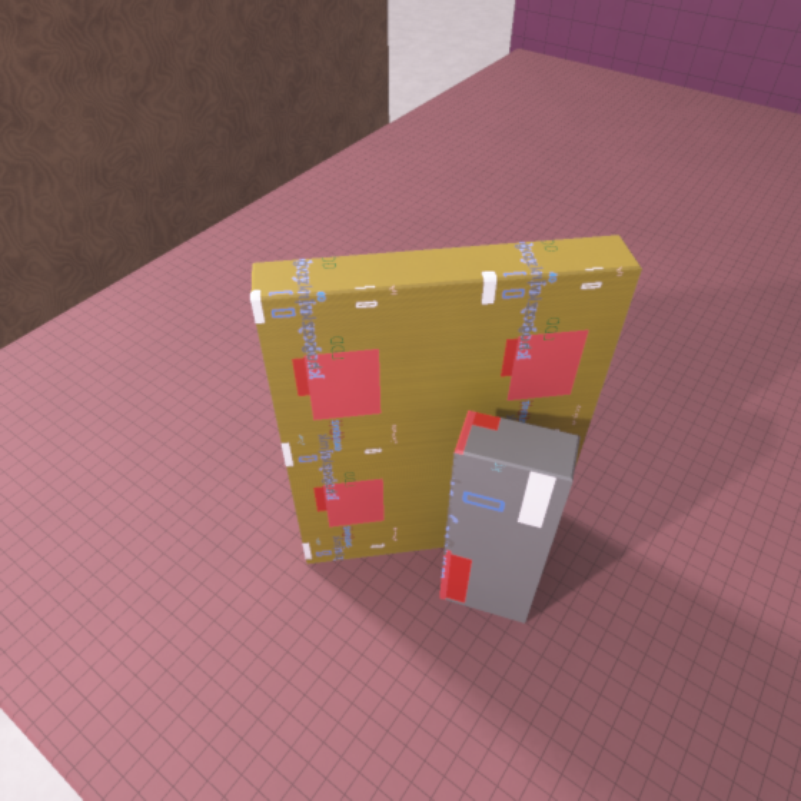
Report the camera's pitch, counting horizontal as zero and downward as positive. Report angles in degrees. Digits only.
47
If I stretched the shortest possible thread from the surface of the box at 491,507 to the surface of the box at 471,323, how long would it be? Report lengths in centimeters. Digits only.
0.7
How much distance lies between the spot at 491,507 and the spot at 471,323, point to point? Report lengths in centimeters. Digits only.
6.7
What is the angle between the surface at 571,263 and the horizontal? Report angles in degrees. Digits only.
1
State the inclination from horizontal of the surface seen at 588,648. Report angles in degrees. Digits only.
0
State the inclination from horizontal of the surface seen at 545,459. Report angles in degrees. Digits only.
0
